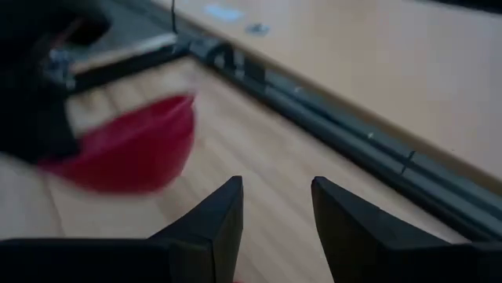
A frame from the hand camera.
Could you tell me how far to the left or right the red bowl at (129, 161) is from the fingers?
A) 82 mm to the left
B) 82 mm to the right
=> A
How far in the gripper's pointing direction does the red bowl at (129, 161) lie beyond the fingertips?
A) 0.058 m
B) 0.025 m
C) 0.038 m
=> C
